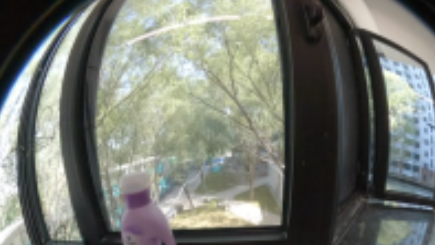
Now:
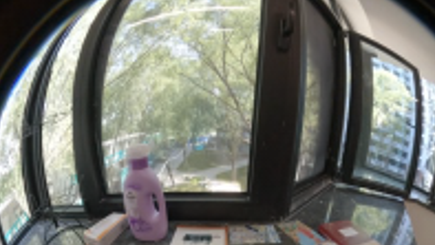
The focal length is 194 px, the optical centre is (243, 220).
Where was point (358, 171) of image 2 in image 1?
[389, 183]
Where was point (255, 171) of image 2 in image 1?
[292, 198]
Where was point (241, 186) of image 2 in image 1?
[274, 218]
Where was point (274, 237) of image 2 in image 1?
out of view
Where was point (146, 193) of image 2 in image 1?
[151, 237]
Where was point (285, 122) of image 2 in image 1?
[327, 133]
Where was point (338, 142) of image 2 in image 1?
[367, 153]
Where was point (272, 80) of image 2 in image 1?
[305, 78]
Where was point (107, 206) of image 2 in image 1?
out of view
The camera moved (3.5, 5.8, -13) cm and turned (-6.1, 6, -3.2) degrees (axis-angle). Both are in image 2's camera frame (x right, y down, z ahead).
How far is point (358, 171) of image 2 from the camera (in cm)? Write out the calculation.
In image 1: (389, 183)
Lens distortion: too large to triangulate
Estimated depth ≈ 108.4 cm
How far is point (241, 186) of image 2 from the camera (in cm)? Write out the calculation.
In image 1: (274, 218)
Lens distortion: small
Corrected for the turn = (274, 218) rotated by (6.1, -6, 3.2) degrees = (254, 199)
Disparity in x = 254 − 241 = 13 px
Pixels from centre = 254 − 243 = 11 px
Depth = (focal length × move right − pixels from centre × move ahead) / disparity = (194 × 3.5 − 11 × (-13)) / 13 = (679 − (-143)) / 13 = 822 / 13 = 63.2 cm
